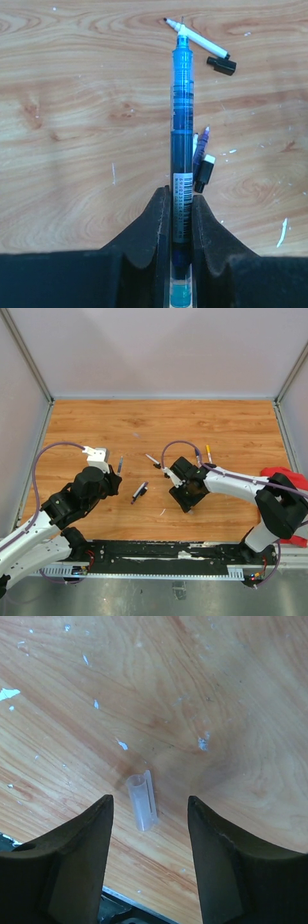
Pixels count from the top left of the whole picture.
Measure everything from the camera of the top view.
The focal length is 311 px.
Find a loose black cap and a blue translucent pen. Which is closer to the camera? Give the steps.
Loose black cap: pixel (221, 64), depth ≈ 35.1 cm
Blue translucent pen: pixel (181, 119), depth ≈ 12.7 cm
Compare the depths: 12.7 < 35.1
Closer to the camera: blue translucent pen
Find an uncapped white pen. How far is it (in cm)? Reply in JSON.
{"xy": [196, 37], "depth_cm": 35.2}
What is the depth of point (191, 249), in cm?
8.2
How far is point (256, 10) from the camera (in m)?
0.391
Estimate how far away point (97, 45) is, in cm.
32.7
